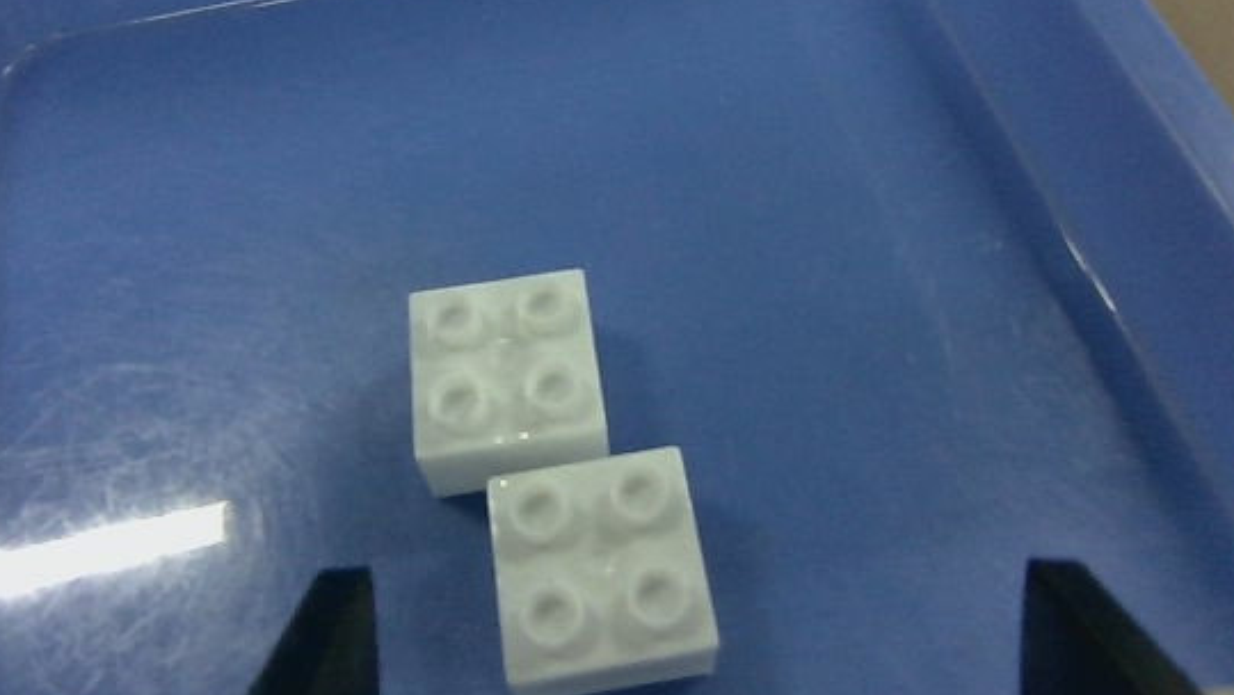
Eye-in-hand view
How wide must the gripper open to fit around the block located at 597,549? 3.2 cm.
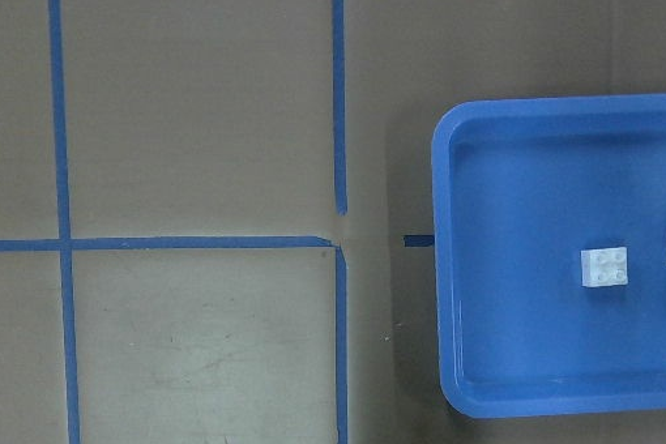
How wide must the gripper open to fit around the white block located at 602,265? 3.7 cm.
